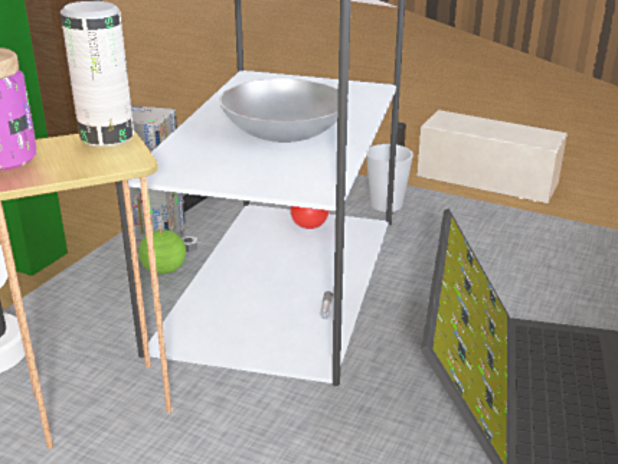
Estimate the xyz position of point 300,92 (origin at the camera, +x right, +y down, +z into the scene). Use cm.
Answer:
(-1.1, -19.0, 107.3)

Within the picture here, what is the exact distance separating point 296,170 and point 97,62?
26.1 cm

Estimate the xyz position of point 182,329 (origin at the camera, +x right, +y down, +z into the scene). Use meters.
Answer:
(-0.167, 0.129, 1.049)

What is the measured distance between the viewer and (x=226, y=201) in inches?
54.90

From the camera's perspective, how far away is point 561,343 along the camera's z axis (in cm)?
100.3

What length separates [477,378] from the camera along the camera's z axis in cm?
83.5

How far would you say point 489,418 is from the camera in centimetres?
81.6

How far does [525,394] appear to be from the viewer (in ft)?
3.005

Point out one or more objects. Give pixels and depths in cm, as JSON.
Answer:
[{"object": "bowl", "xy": [281, 107], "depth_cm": 107.0}, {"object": "can", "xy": [98, 72], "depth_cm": 76.2}, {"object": "laptop", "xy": [556, 394], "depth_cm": 91.5}]

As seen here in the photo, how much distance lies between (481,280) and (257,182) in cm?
32.8

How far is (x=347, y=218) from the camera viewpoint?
52.25 inches

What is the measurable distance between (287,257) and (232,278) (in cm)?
10.0

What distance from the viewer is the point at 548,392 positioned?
91.8 cm

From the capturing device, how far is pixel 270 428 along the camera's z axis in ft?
2.916
